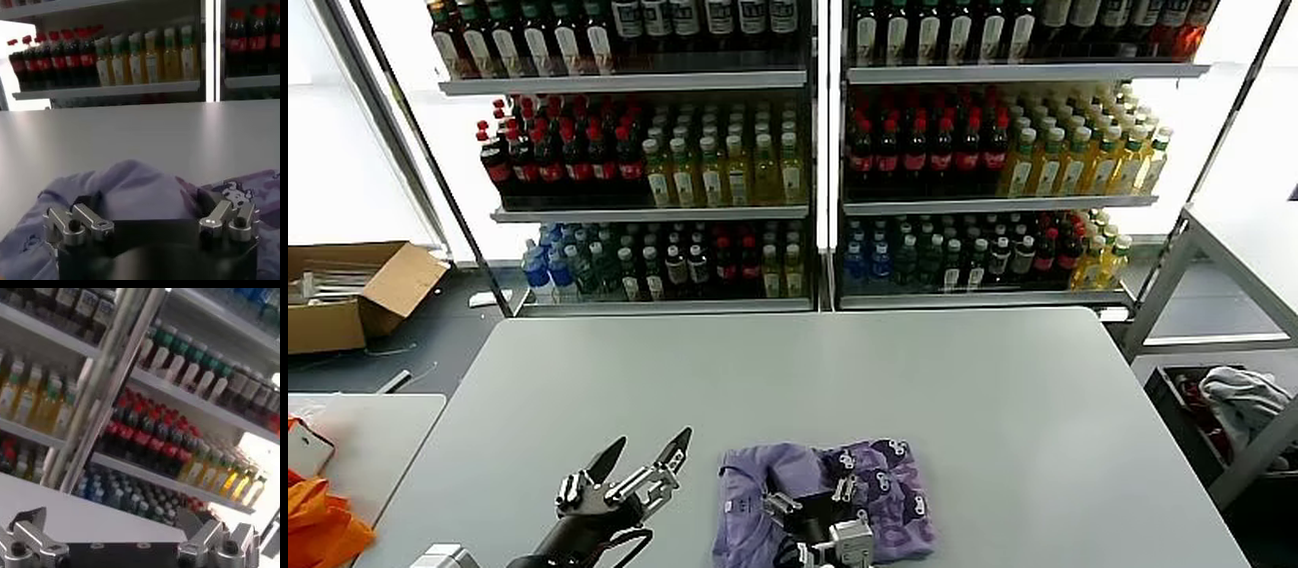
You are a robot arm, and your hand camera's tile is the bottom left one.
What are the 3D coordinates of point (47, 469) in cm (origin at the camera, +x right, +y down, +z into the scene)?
(-41.5, 18.4, 138.6)

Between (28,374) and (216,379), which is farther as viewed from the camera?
(216,379)

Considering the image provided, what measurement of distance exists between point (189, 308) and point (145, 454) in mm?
632

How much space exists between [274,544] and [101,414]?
0.956 m

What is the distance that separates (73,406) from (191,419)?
0.779m

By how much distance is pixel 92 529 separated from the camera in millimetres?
594

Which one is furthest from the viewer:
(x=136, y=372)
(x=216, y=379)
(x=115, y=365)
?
(x=216, y=379)

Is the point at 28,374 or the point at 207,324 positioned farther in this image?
the point at 207,324

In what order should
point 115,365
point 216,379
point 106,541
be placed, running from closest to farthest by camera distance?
point 106,541
point 115,365
point 216,379

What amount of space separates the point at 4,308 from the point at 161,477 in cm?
87.1

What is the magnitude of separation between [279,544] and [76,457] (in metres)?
0.953

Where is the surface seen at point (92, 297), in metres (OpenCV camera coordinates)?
(-0.166, -0.452, 1.108)

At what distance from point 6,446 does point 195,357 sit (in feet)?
2.680

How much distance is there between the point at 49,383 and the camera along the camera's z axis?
1.135 meters

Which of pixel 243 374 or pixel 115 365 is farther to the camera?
pixel 243 374

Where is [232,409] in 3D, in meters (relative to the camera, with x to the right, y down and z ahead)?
(0.387, -0.080, 1.452)

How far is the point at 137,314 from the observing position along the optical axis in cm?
103.4

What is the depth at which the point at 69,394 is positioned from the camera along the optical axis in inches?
45.46

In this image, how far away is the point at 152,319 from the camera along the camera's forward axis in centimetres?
104.6

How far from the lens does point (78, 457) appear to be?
110.8cm

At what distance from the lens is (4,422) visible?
1.075 m

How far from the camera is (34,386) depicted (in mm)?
1105

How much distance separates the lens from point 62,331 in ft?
3.562
